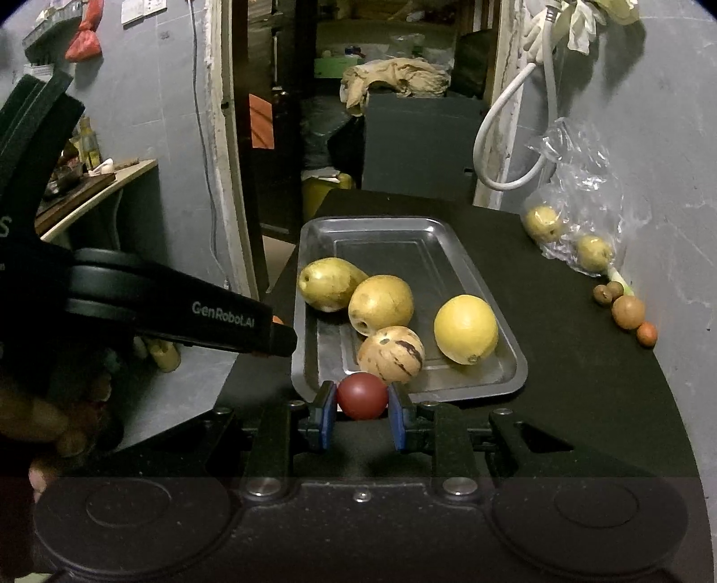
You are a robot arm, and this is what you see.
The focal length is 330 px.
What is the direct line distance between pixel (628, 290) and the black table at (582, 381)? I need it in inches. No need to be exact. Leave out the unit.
8

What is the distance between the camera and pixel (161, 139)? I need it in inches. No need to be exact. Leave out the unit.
30

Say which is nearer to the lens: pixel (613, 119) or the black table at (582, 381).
black table at (582, 381)

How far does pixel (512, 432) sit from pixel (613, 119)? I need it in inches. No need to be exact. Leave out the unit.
24

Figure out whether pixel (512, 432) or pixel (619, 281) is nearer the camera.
pixel (512, 432)

